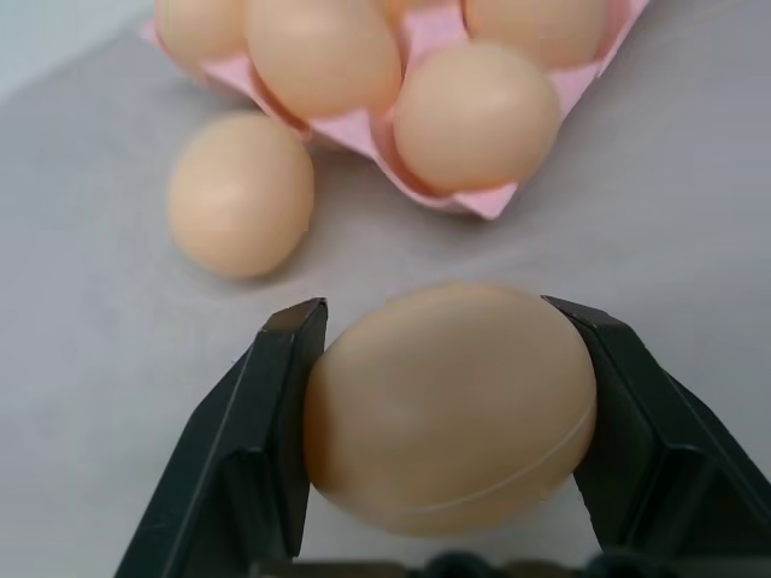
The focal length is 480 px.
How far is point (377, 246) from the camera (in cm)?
13.6
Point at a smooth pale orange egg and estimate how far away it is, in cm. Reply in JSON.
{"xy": [325, 54], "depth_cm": 12.0}
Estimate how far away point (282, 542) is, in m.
0.066
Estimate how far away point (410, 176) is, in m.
0.126
